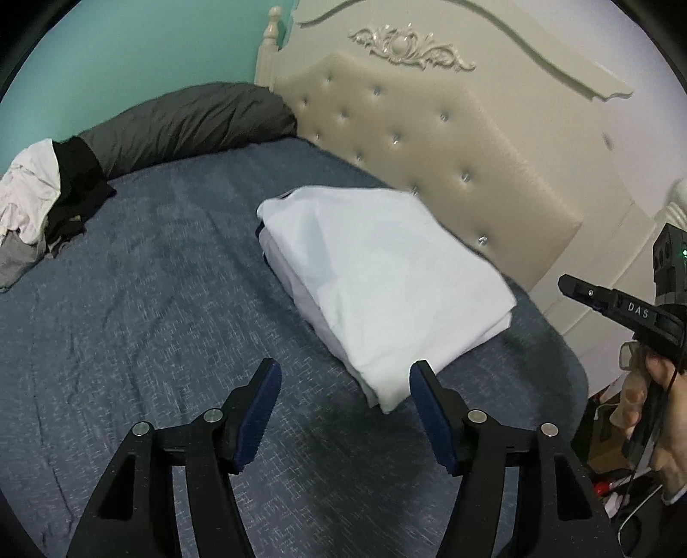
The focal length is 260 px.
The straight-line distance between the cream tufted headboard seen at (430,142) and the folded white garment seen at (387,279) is 33.0 cm.
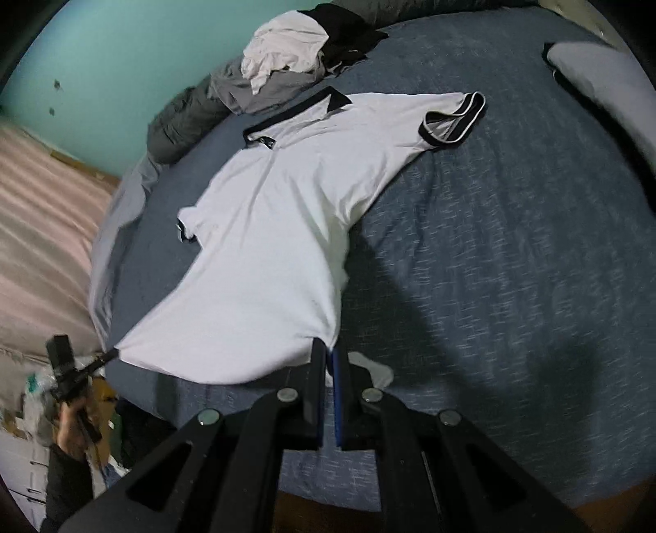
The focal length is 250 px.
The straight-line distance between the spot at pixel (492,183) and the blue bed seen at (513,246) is 8.4 cm.
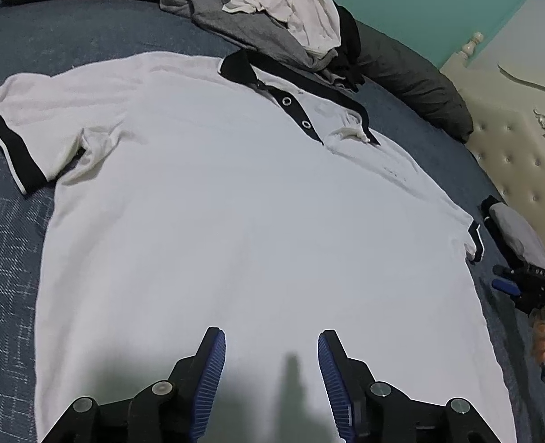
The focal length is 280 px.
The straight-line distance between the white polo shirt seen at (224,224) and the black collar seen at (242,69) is 26.4 cm.
